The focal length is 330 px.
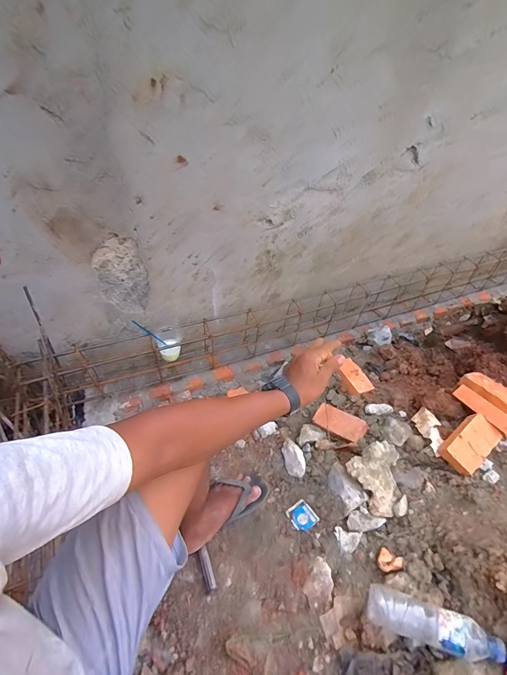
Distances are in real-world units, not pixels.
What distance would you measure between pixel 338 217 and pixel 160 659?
1351 mm

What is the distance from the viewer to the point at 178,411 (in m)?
0.448

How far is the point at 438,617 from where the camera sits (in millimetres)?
613

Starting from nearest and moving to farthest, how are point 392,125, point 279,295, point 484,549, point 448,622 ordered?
point 448,622, point 484,549, point 392,125, point 279,295

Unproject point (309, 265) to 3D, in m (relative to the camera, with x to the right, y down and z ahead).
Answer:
(0.221, -0.287, 1.323)

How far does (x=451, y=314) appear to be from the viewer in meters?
1.769

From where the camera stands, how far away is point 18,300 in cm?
95.4

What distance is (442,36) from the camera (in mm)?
953

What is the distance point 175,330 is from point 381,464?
768 mm

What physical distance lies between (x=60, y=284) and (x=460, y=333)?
5.052 feet

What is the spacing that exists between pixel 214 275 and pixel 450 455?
87.4 centimetres

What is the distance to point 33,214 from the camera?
2.740 ft

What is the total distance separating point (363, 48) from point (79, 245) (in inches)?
36.52

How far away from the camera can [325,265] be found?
1.363 m

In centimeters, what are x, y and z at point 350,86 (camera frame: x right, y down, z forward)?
(26.9, -70.0, 93.2)

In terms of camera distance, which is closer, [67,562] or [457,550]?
[67,562]

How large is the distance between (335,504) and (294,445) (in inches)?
8.30

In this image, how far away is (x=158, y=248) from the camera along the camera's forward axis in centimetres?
100.7

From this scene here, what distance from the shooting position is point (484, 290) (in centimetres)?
193.7

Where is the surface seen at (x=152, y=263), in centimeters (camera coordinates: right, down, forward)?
(-31.5, -23.2, 103.9)

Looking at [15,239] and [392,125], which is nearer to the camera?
[15,239]

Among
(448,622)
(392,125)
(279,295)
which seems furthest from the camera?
(279,295)

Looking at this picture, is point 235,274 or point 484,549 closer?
point 484,549
